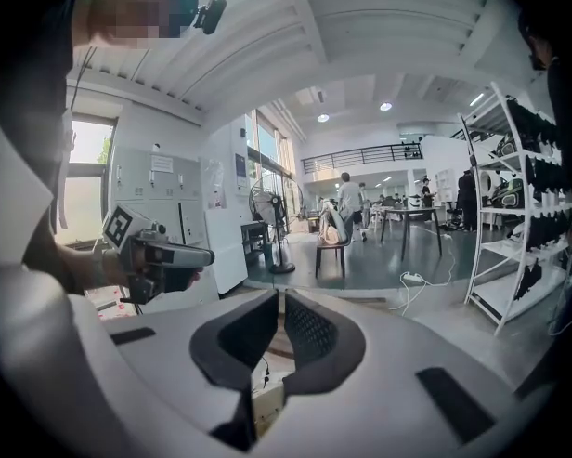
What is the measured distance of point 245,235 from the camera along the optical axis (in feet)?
8.134

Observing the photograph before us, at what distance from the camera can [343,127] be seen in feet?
16.824

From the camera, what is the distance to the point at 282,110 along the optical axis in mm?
4141

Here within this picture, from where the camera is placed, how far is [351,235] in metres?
1.507

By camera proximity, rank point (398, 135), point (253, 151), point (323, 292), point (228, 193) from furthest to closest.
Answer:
1. point (398, 135)
2. point (253, 151)
3. point (228, 193)
4. point (323, 292)

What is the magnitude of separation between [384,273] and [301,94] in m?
5.606

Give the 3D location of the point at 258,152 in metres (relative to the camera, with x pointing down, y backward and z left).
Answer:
(-2.234, -3.746, 0.803)

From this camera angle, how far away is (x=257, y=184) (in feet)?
11.538

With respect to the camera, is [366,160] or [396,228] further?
[366,160]

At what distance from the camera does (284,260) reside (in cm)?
254.0

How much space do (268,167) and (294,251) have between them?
2879 millimetres

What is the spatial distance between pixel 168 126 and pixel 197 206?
1.203m

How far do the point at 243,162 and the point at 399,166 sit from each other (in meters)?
6.207

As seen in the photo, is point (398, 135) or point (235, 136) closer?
point (235, 136)

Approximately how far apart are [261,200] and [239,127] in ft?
5.598

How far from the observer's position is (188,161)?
3.980 ft

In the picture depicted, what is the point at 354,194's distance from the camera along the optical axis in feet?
9.826

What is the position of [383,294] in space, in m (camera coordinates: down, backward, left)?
(0.667, -1.194, -0.986)

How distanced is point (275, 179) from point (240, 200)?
6.790ft

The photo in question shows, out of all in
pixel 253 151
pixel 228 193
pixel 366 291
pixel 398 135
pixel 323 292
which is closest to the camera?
pixel 366 291

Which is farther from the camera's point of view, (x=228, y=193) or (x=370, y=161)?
(x=370, y=161)

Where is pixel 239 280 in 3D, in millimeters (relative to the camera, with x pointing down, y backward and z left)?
(702, -1811, 636)

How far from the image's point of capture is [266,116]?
418.5 centimetres
